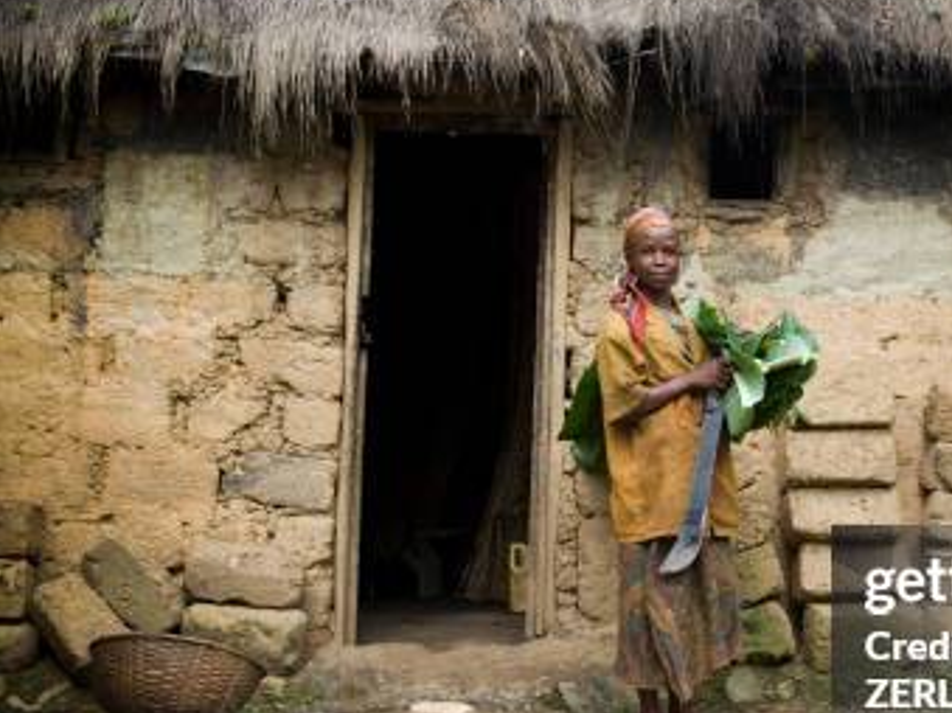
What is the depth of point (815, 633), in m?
5.195
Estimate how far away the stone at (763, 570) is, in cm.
528.5
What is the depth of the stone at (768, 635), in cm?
521.1
